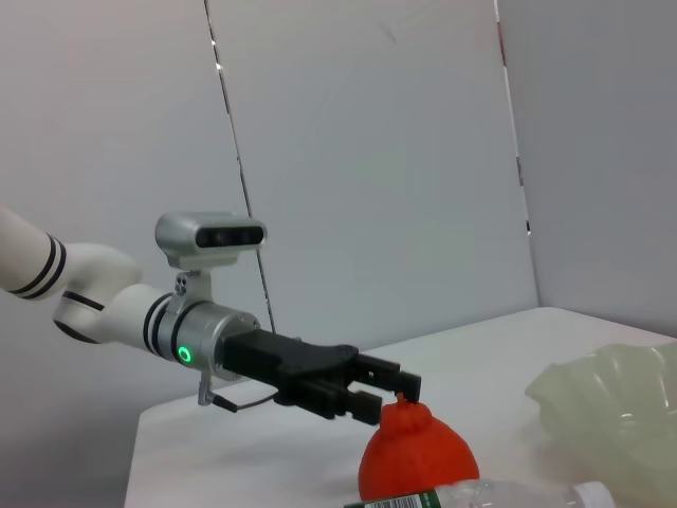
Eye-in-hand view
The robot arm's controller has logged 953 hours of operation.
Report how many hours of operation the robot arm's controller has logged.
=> The robot arm's controller has logged 953 hours of operation.
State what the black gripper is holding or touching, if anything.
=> The black gripper's fingers are at the top of a rounded red-orange object, appearing to touch or grasp it.
From this vantage point, how far off is the surface at (63,215)?
=> 78.2 cm
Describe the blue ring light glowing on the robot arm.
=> The ring light glowing on the robot arm is green, not blue.
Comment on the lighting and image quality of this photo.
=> The scene is evenly lit with soft light, and the image is slightly soft and grainy but clear enough to make out the objects.
